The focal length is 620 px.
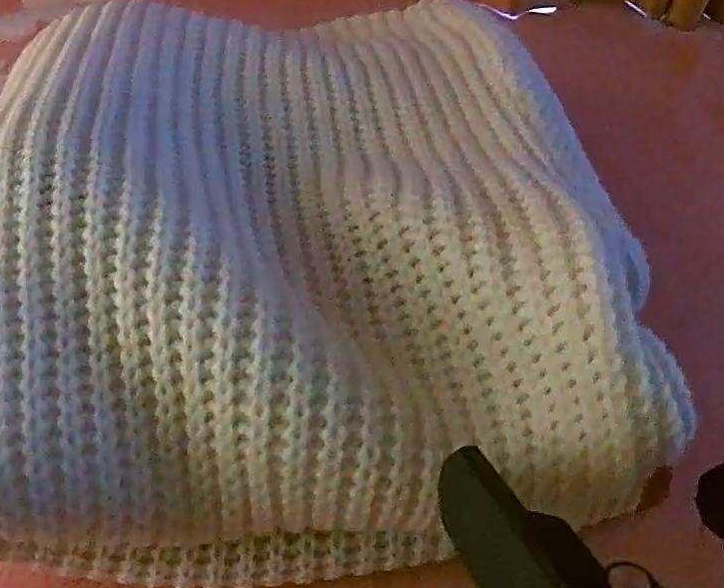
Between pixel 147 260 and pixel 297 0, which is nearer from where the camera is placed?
pixel 147 260

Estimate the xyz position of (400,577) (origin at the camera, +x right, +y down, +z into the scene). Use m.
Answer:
(0.015, 0.079, 0.161)

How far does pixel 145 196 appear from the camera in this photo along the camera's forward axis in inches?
5.44

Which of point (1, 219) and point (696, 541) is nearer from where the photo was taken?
point (1, 219)

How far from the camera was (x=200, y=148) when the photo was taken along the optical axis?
0.533 ft

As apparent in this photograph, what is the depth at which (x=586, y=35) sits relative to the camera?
45.7 cm

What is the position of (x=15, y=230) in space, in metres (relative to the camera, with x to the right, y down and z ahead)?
(-0.081, -0.015, 0.128)

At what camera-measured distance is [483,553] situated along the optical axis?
98mm

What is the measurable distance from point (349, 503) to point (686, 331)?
0.185 metres

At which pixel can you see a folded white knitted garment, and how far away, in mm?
[248,310], 128 mm

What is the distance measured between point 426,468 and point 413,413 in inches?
0.48

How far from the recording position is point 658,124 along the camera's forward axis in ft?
1.194

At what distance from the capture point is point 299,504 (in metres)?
0.127

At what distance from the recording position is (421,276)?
147 mm

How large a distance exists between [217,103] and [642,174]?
9.67 inches

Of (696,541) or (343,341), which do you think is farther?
(696,541)

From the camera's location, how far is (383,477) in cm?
12.6

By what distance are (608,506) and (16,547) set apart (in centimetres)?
13.9
